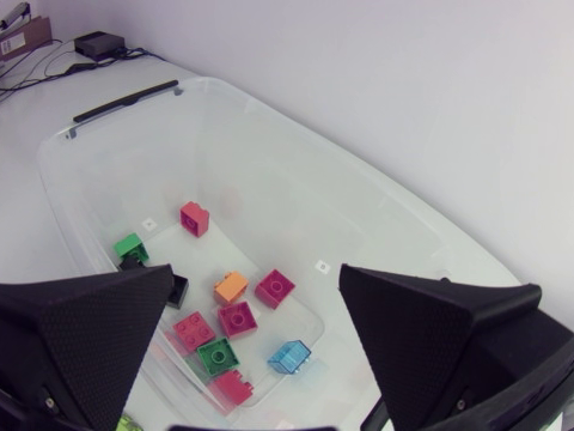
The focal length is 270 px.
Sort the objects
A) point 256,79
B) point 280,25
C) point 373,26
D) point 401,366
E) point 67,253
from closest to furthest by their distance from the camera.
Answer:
1. point 401,366
2. point 67,253
3. point 373,26
4. point 280,25
5. point 256,79

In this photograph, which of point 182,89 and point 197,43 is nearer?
point 182,89

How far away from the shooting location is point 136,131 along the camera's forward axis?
213mm

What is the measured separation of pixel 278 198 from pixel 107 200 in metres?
0.17

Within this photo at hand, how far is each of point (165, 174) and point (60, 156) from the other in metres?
0.12

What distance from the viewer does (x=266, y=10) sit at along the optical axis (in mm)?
438

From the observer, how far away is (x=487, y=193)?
417 mm

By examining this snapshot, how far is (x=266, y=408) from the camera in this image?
22.4cm

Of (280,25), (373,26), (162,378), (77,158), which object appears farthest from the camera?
(280,25)

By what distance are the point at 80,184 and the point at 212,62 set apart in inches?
21.13

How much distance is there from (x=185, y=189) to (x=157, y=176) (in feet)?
0.17

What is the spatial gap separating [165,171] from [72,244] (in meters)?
0.17

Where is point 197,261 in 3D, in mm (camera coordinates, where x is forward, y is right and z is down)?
(309, -105, 56)

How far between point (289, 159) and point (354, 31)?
0.34 m

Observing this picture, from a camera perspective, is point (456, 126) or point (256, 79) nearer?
point (456, 126)

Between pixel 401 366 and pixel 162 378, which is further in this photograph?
pixel 162 378

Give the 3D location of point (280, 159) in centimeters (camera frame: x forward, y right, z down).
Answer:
(23.4, -0.5, -4.8)

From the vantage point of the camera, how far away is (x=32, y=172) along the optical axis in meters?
0.31

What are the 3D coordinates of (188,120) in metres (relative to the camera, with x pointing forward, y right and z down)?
(0.255, -0.100, -0.098)

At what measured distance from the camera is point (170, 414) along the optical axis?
195 mm

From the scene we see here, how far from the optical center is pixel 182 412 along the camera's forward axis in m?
0.08

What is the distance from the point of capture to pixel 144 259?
0.927 feet

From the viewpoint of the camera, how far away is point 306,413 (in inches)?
9.00
